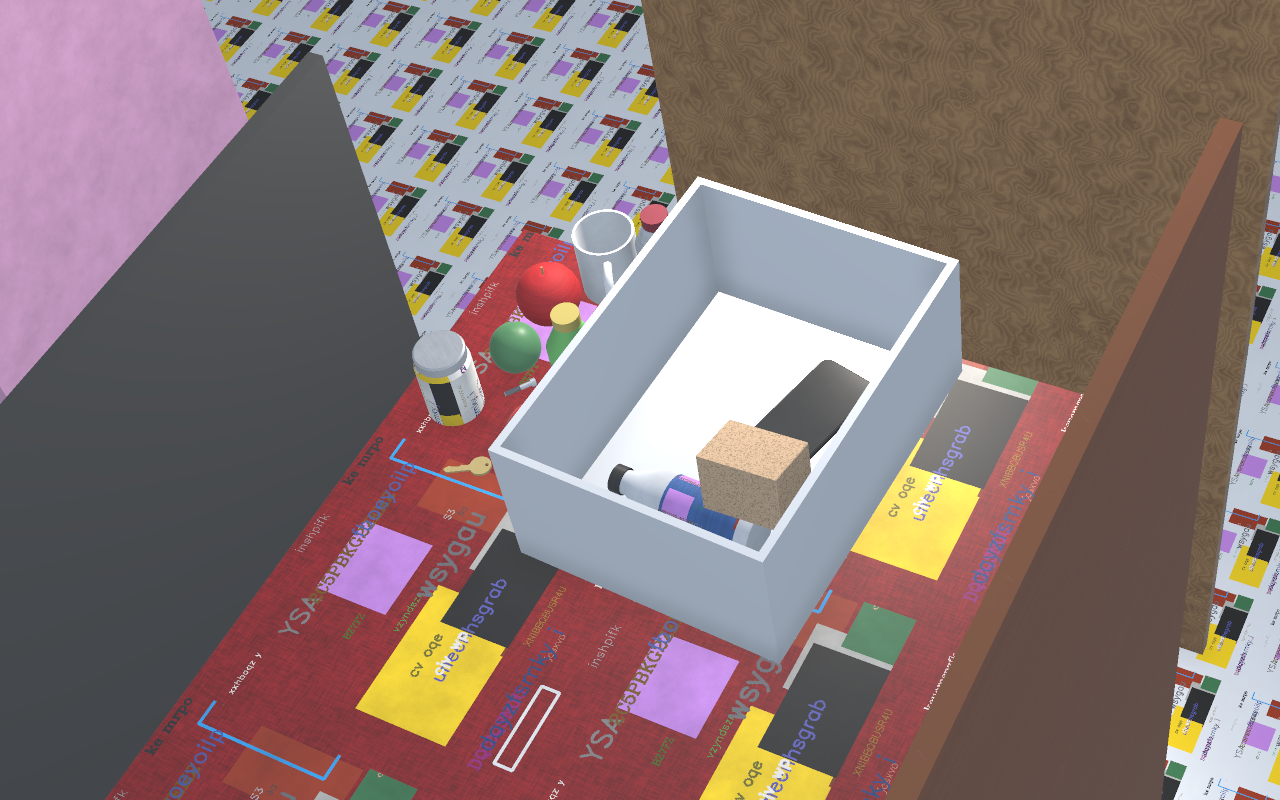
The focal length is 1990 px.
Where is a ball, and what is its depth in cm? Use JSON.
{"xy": [515, 347], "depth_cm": 213.7}
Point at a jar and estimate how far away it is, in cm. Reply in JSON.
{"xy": [447, 378], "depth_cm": 208.1}
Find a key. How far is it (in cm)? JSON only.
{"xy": [474, 467], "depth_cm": 209.9}
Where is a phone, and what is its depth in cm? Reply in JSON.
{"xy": [816, 405], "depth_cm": 207.6}
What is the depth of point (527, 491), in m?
1.914
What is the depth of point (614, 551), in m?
1.909
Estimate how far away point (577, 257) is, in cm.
219.1
